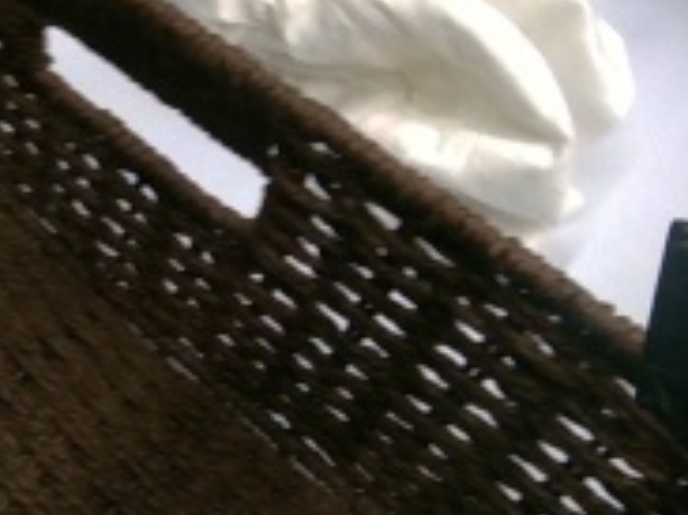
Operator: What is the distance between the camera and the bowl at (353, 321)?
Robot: no bowl in this image
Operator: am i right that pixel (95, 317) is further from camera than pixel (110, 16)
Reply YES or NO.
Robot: YES
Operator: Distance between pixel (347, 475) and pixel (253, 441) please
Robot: 2.9 centimetres
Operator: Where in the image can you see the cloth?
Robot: (389, 5)
